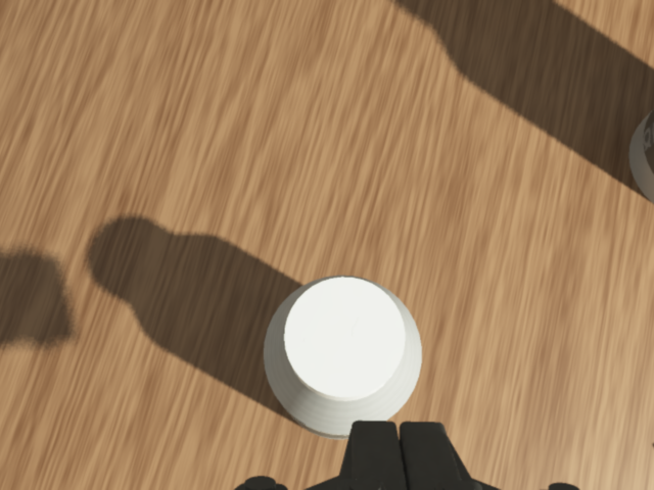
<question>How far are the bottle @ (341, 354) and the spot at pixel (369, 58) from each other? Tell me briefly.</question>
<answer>Going straight from the bottle @ (341, 354) to the spot at pixel (369, 58) covers 168 millimetres.</answer>
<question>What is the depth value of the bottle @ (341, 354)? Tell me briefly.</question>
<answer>The bottle @ (341, 354) is at a depth of 197 millimetres.</answer>
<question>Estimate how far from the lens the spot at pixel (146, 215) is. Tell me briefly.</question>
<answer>From the viewpoint of this photo, the spot at pixel (146, 215) is 310 millimetres away.</answer>
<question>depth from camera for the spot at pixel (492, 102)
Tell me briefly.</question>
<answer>The distance between the lens and the spot at pixel (492, 102) is 323 millimetres.</answer>
